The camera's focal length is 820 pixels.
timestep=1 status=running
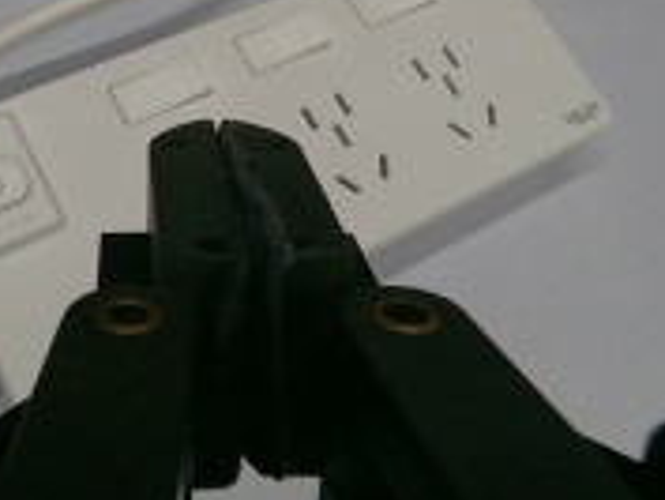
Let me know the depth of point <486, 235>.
Approximately 28.7 cm.
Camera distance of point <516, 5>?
Approximately 29.3 cm.
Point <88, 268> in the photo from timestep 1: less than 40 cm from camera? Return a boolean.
True
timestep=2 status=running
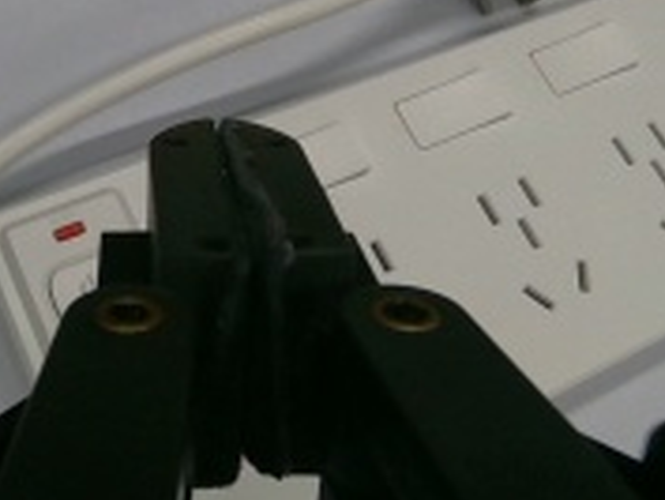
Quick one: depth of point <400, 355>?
Approximately 7.4 cm.
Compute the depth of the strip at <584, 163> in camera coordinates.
Approximately 22.3 cm.
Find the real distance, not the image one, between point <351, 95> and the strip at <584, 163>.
Approximately 6.2 cm.
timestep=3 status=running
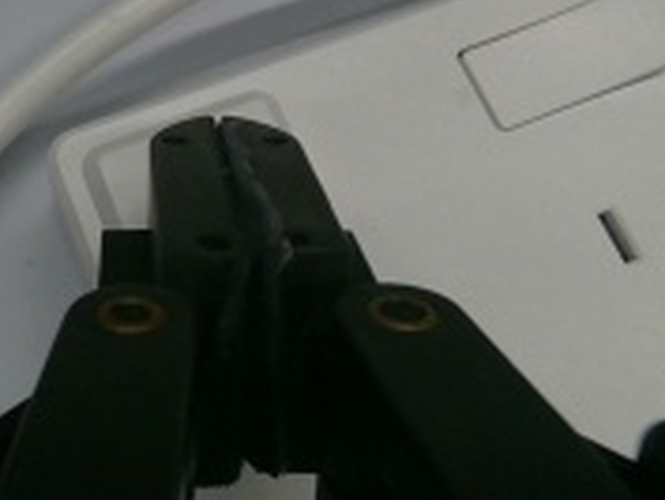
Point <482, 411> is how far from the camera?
Approximately 6.7 cm.
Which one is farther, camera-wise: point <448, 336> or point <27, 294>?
Point <27, 294>.
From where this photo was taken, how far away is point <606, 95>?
Approximately 13.0 cm.
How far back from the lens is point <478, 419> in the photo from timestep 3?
Approximately 6.6 cm.
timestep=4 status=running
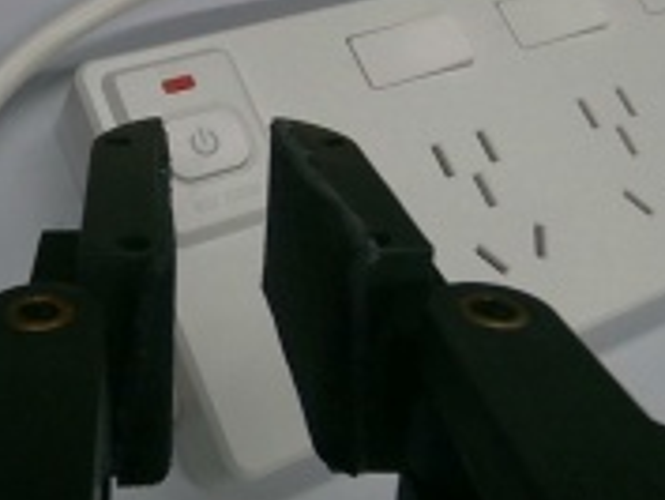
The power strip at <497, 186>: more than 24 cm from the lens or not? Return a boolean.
False
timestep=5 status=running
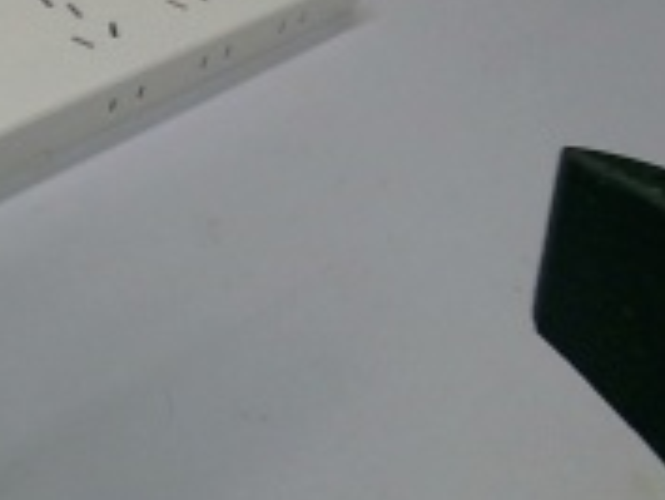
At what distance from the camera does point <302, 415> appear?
Approximately 24.9 cm.
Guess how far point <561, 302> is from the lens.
Approximately 10.7 cm.
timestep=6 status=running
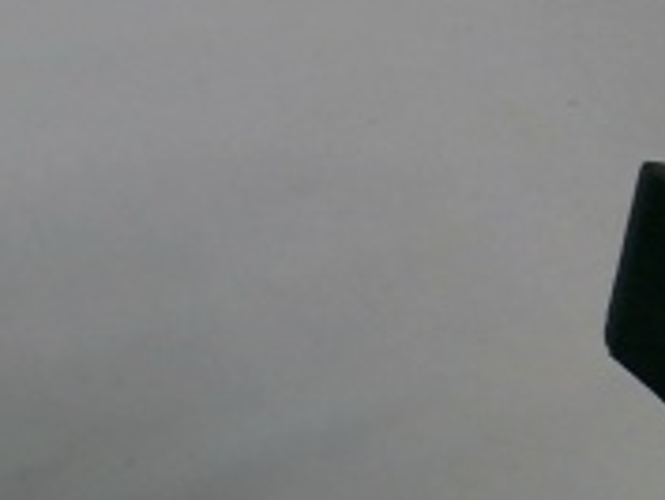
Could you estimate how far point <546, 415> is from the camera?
Approximately 17.3 cm.
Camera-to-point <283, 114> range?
Approximately 18.7 cm.
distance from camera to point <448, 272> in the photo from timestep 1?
Approximately 27.8 cm.
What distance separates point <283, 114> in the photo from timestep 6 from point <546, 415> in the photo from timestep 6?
Approximately 8.2 cm.
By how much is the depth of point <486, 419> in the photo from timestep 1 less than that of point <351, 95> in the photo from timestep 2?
14.0 cm.
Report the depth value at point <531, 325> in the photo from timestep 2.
Approximately 20.3 cm.
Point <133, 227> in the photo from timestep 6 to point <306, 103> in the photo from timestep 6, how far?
Approximately 5.6 cm.
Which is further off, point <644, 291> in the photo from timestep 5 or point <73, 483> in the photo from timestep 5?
Point <73, 483> in the photo from timestep 5.
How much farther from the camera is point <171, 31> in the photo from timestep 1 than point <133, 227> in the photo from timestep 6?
11.5 cm.
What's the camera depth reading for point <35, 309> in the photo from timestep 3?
Approximately 12.7 cm.
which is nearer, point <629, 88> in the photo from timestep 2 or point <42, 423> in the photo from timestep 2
Point <42, 423> in the photo from timestep 2.
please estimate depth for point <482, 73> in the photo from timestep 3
Approximately 12.6 cm.
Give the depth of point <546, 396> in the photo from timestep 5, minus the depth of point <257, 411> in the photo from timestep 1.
20.1 cm.
